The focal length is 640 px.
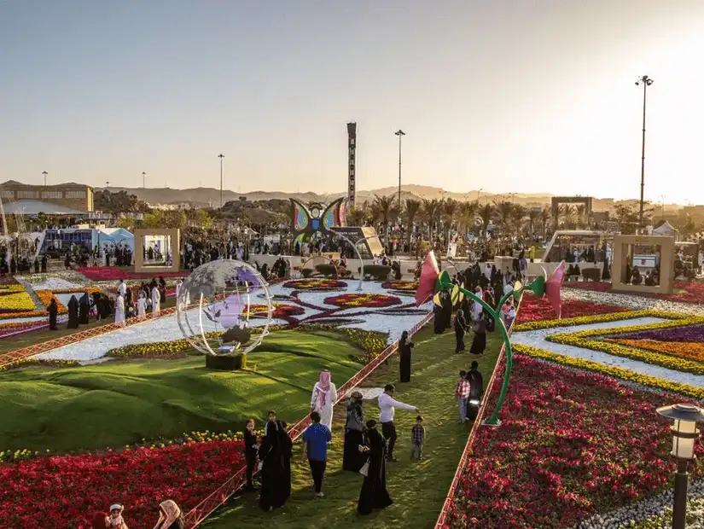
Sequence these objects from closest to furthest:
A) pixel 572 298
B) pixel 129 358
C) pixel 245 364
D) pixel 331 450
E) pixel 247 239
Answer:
1. pixel 331 450
2. pixel 245 364
3. pixel 129 358
4. pixel 572 298
5. pixel 247 239

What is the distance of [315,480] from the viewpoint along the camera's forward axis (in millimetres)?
8516

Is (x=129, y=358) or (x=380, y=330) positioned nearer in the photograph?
(x=129, y=358)

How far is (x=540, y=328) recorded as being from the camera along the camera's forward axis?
20422 mm

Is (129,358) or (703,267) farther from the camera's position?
(703,267)

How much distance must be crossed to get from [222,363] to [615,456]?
739 cm

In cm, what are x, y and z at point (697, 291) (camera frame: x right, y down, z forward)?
(1539, 120, 2864)

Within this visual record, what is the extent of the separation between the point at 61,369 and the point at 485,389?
856 centimetres

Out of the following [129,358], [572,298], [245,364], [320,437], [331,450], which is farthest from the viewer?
[572,298]

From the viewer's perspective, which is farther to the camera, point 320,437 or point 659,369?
point 659,369

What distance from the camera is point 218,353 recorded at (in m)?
13.2

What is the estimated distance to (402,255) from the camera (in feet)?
160

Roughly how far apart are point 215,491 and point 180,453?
56.0 inches

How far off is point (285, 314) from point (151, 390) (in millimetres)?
11397

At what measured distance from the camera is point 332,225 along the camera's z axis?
4200 centimetres

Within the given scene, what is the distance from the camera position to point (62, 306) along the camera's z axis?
78.5 feet

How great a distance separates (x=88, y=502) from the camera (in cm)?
791

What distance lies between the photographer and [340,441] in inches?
415

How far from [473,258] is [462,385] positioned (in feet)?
101

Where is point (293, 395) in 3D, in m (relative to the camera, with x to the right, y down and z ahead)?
(-1.12, 2.49, 12.23)

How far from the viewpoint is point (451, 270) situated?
3278 centimetres

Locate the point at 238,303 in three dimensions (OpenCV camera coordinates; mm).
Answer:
(-2521, 862, 14289)

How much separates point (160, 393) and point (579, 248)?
34784mm
